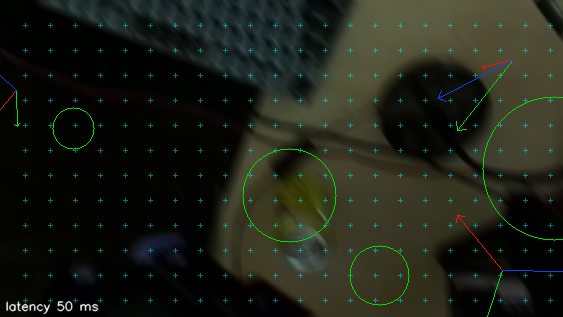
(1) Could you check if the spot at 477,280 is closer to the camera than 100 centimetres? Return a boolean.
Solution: True
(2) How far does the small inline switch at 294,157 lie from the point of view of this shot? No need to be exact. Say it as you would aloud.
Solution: Sixty-one centimetres.
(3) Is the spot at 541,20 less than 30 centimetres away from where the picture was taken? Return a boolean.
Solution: False
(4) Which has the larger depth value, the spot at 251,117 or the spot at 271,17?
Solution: The spot at 251,117.
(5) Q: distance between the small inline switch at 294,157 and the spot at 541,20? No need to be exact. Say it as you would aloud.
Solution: Thirty centimetres.
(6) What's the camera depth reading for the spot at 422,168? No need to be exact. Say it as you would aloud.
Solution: Sixty-four centimetres.
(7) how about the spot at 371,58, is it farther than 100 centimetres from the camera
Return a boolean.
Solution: False
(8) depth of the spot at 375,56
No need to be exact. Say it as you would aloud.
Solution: Fifty-seven centimetres.
